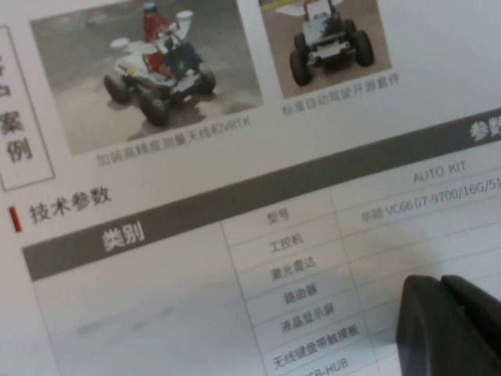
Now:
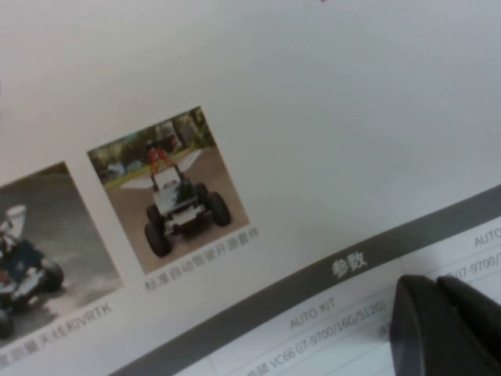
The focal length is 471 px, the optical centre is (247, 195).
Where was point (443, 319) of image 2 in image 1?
on the gripper
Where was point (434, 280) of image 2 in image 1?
on the gripper
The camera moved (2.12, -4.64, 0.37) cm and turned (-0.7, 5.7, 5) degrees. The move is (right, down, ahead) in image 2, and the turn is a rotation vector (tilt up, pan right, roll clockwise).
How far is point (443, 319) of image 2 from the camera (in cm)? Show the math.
Same point in image 1: it moves with the camera, so can't triangulate
Depth ≈ 8.9 cm
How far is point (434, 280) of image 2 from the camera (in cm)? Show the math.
Same point in image 1: it moves with the camera, so can't triangulate
Depth ≈ 11.8 cm
